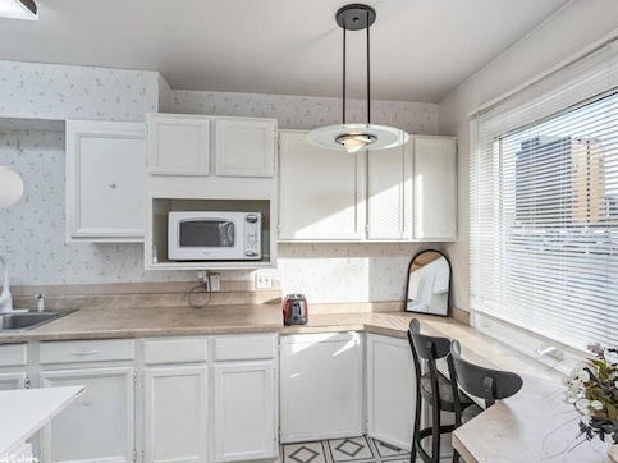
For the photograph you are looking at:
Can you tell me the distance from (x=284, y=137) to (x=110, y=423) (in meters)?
2.06

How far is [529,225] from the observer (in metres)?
2.08

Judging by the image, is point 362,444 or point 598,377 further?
point 362,444

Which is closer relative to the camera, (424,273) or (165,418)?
(165,418)

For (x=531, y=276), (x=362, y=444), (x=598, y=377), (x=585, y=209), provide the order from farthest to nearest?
(x=362, y=444) > (x=531, y=276) > (x=585, y=209) > (x=598, y=377)

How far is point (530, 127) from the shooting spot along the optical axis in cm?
207

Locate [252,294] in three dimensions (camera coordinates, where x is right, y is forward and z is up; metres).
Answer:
(-0.42, 3.01, -0.48)

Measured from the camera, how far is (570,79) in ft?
5.67

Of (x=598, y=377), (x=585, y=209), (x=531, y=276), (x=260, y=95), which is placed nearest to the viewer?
(x=598, y=377)

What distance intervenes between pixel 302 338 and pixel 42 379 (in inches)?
57.6

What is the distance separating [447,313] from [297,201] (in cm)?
143

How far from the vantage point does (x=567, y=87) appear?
1.75m

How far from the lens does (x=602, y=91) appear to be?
1549 mm

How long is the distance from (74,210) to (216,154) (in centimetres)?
96

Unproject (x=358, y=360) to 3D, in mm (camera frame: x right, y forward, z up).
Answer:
(348, 2639, -877)

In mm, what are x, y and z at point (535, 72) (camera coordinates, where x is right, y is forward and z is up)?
(1223, 1968, 859)

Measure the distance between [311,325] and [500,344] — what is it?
1.19 metres

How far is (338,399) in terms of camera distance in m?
2.63

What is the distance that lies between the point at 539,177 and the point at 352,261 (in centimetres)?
152

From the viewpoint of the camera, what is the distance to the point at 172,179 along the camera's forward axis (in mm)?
2598

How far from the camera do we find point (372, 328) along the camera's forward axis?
102 inches

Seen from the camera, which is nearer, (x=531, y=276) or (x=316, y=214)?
(x=531, y=276)

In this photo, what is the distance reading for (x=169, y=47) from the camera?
2354mm
